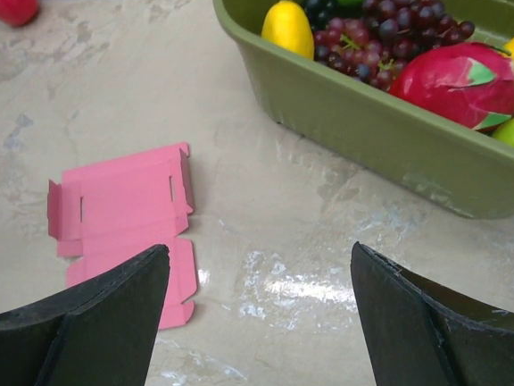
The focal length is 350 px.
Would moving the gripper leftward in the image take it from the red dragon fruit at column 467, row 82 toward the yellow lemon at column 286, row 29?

yes

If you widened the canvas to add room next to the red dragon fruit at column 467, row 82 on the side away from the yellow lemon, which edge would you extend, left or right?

right

